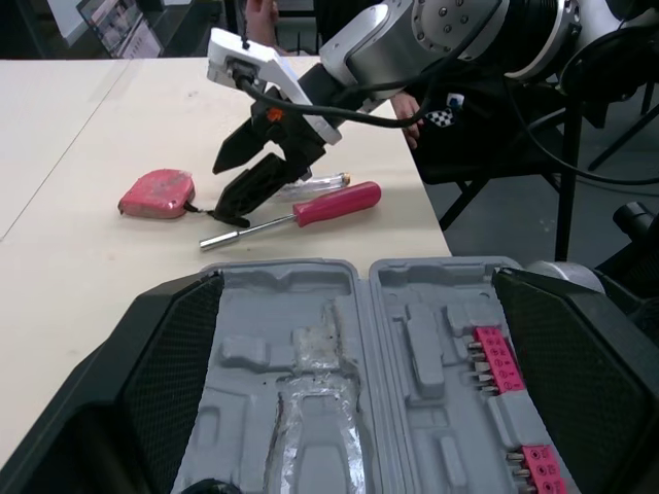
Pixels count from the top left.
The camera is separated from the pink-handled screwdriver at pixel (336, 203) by 0.37 m.
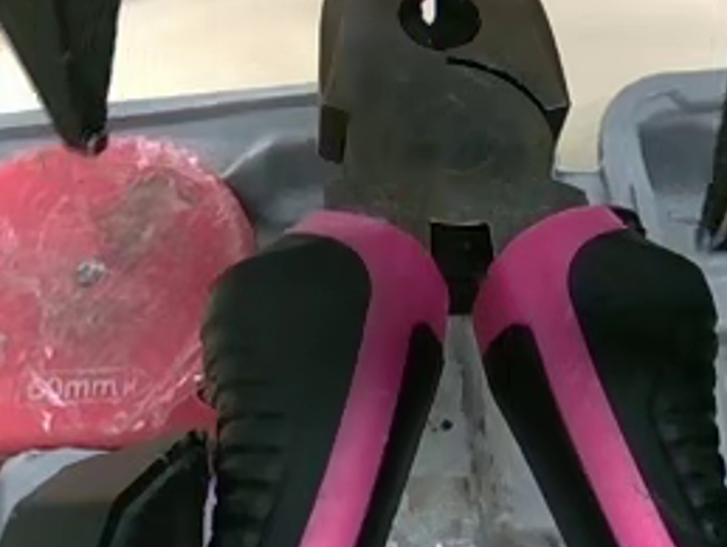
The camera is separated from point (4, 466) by 0.18 m.
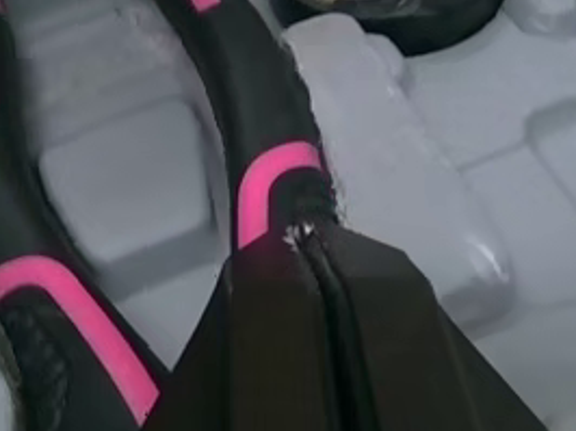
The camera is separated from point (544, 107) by 0.13 m.
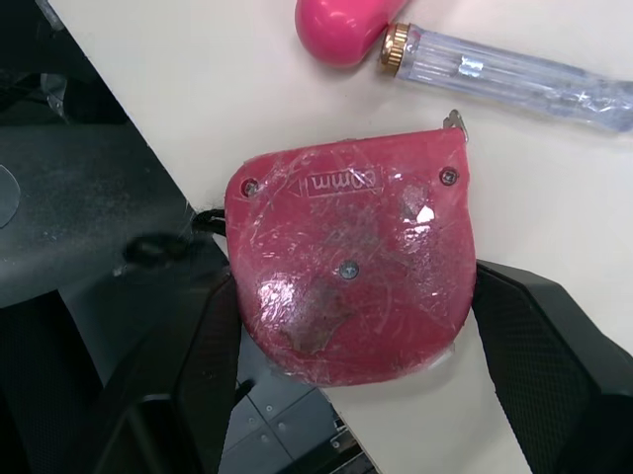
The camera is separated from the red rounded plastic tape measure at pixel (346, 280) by 0.09 m.
